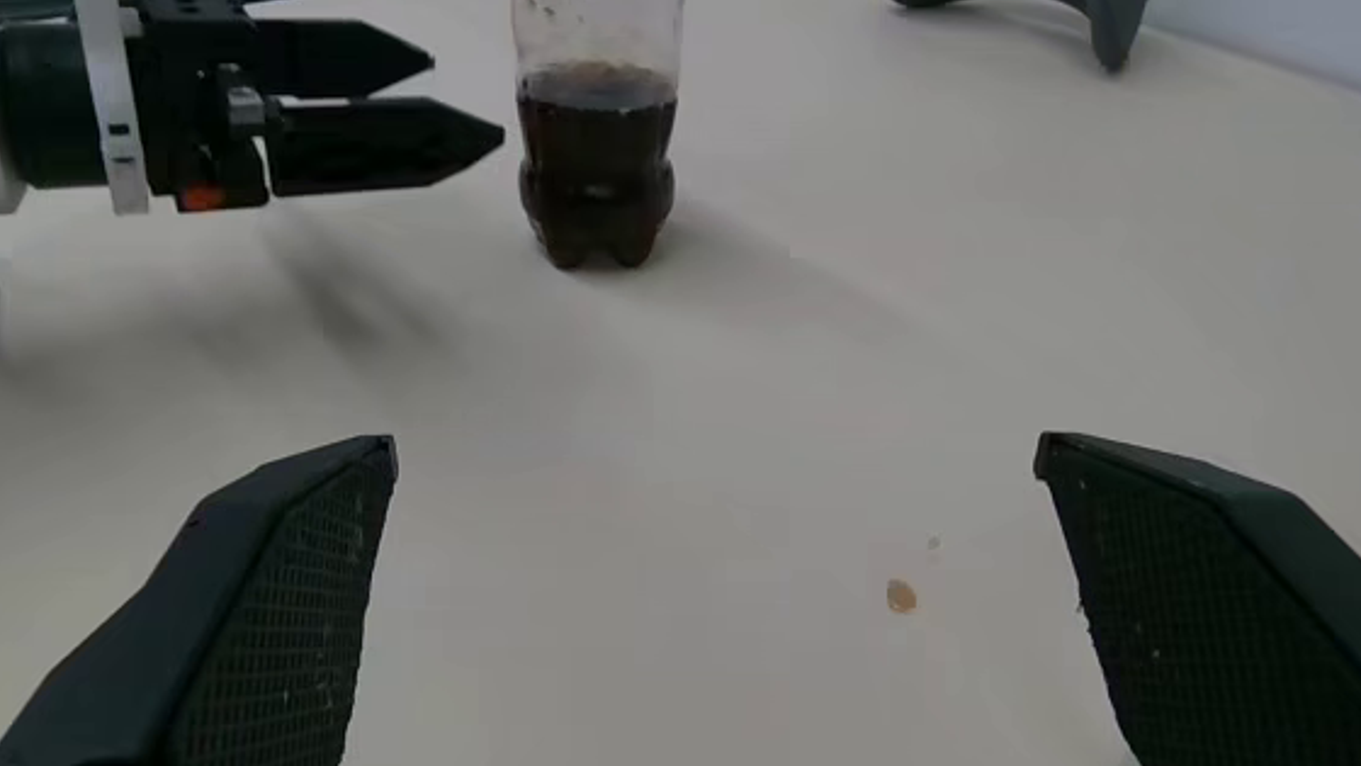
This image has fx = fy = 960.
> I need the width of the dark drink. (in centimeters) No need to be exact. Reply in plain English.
The width across the dark drink works out to 6 centimetres.
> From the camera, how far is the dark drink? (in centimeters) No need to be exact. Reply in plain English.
Along the camera's viewing axis, the dark drink is 33 centimetres out.
